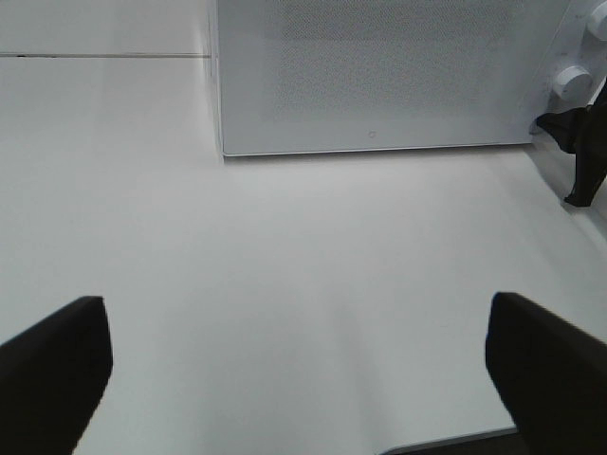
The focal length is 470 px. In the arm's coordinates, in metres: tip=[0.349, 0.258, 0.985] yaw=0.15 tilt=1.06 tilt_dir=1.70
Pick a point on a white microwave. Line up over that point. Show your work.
White microwave: at (315, 76)
Spot straight below the gripper: below the picture
Offset right in the picture ≈ 0.023 m
Offset up in the picture ≈ 0.329 m
Picture right, in the arm's axes = (cos(yaw), sin(yaw)) = (cos(0.15), sin(0.15)) = (0.989, 0.149)
Picture up, in the arm's axes = (-sin(yaw), cos(yaw)) = (-0.149, 0.989)
Move = offset right × picture right + offset up × picture up = 0.023 × (0.989, 0.149) + 0.329 × (-0.149, 0.989) = (-0.026, 0.329) m
Target = tip + move = (0.349, 0.258) + (-0.026, 0.329) = (0.323, 0.587) m
Length of the move = √((-0.026)² + 0.329²) = 0.330 m
Lined up to begin with (within 0.02 m)? 0.330 ≥ 0.02, so no
